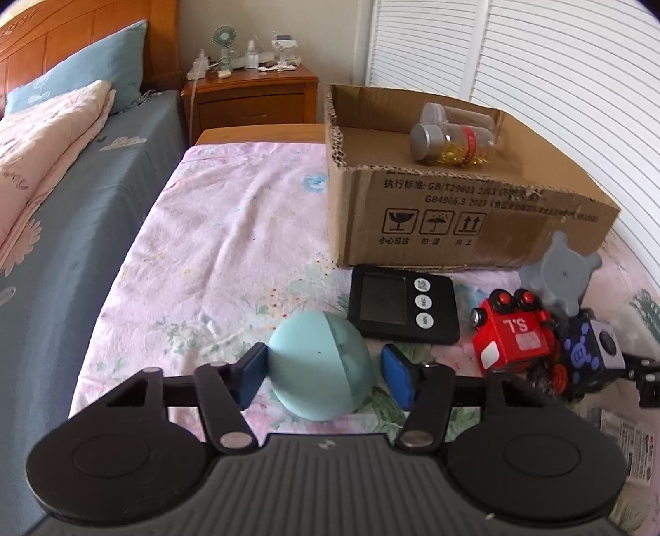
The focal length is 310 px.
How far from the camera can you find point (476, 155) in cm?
28.9

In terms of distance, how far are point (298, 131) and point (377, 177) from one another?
268 mm

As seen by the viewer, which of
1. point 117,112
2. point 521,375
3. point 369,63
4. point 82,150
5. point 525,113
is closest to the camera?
point 521,375

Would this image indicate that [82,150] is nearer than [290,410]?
No

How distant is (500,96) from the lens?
552mm

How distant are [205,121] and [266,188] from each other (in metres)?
0.863

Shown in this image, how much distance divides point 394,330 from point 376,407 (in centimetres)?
4.5

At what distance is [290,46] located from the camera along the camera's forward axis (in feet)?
2.971

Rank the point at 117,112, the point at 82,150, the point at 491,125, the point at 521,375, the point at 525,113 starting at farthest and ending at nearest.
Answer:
the point at 117,112 → the point at 82,150 → the point at 525,113 → the point at 491,125 → the point at 521,375

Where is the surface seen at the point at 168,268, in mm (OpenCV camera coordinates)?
(-116, -6, 204)

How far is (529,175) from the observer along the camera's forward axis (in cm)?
30.4

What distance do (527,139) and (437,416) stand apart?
378 mm

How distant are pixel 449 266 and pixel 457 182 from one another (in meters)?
0.072

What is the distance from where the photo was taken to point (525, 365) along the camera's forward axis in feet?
0.476

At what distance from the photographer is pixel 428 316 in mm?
177

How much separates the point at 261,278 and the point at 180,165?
0.674ft

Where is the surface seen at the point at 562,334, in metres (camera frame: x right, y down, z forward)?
(0.148, 0.036, 0.149)

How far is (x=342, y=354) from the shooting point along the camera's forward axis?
0.131 metres

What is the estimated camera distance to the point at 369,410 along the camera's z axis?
0.146 m

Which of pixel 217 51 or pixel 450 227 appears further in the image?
pixel 217 51

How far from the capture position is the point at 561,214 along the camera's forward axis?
17.3 cm

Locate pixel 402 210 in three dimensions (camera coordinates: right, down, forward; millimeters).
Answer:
(44, -38, 172)

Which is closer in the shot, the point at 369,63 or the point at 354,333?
the point at 354,333
